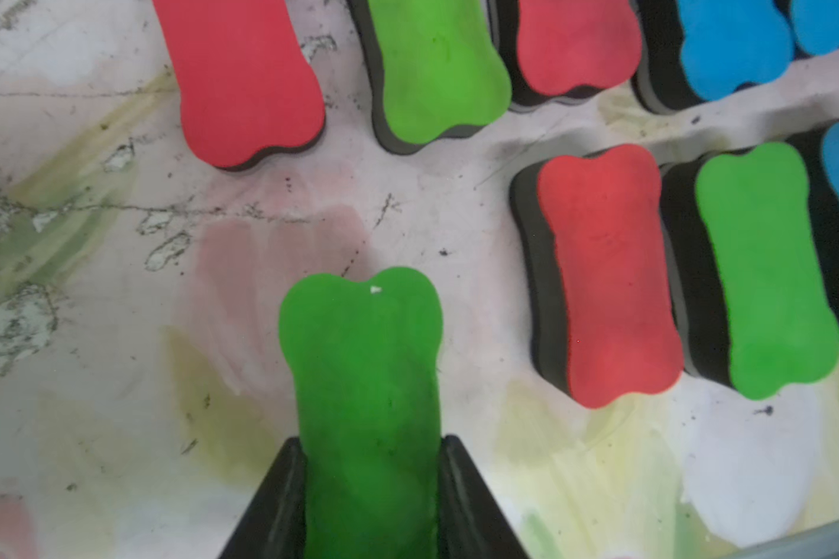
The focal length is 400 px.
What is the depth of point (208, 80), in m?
0.10
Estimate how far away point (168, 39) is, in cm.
10.3
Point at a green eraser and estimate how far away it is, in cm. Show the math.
Location: (360, 334)
Endpoints: (300, 433), (440, 433)
Apparent span = 440 - 300 = 140 px
Actual span: about 3.1 cm
Distance = focal length * actual span / apparent span = 400 * 3.1 / 140 = 8.9 cm
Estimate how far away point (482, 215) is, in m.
0.13
